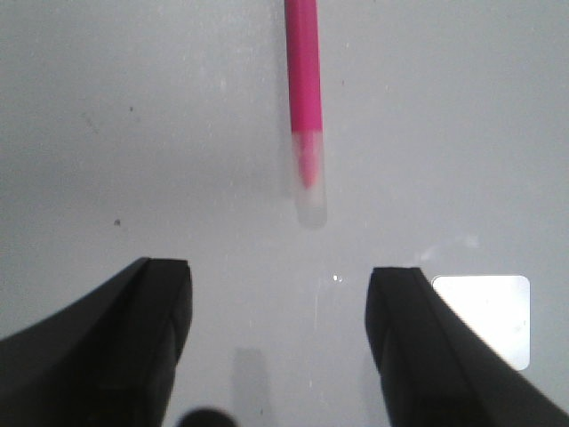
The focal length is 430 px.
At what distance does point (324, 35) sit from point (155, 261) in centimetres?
15.5

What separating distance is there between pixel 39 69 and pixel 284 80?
0.412ft

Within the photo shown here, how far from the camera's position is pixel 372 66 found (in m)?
0.22

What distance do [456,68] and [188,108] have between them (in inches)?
5.34

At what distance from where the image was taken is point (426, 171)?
8.61 inches

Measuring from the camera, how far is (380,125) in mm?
219

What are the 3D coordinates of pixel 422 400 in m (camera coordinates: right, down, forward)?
(0.022, 0.034, 0.071)

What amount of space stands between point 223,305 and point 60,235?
9.1cm

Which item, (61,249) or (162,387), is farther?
(61,249)

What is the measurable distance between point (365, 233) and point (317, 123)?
0.199 ft

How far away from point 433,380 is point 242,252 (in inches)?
6.10

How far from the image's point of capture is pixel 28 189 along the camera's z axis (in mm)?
225

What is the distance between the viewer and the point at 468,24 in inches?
8.59

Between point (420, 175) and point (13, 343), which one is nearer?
point (13, 343)

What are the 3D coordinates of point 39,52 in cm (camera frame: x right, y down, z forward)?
(-12.6, -7.3, 22.5)

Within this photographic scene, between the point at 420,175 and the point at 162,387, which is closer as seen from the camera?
the point at 162,387

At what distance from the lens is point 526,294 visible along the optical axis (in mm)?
217

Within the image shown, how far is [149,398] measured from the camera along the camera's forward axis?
0.07 metres

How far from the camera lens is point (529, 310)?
0.713 ft

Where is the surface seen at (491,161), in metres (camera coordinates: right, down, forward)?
(0.102, -0.016, 0.218)

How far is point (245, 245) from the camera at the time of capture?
0.22m
